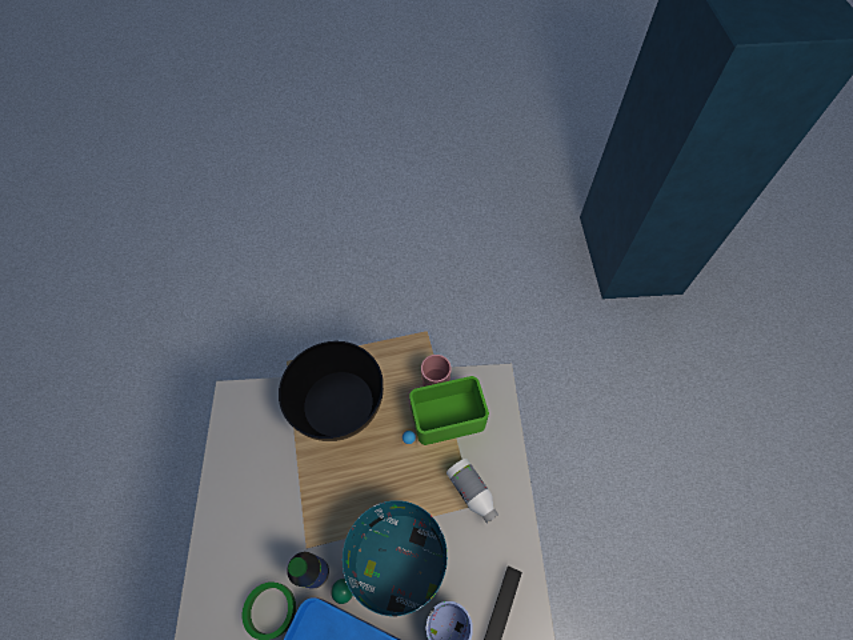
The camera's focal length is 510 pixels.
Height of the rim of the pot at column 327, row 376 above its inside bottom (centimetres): 10 cm
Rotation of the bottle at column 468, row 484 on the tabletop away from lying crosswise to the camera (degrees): 57°
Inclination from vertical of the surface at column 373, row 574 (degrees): 90°
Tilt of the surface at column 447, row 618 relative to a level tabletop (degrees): 0°
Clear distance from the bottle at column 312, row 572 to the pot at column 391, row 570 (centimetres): 5 cm
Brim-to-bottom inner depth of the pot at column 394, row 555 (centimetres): 13 cm
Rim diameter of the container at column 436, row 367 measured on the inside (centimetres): 6 cm
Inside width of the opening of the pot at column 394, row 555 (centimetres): 18 cm
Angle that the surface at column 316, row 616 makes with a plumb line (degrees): 90°
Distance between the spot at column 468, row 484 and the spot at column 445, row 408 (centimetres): 19 cm
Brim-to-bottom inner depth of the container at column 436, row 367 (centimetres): 7 cm
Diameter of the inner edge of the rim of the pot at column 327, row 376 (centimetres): 22 cm
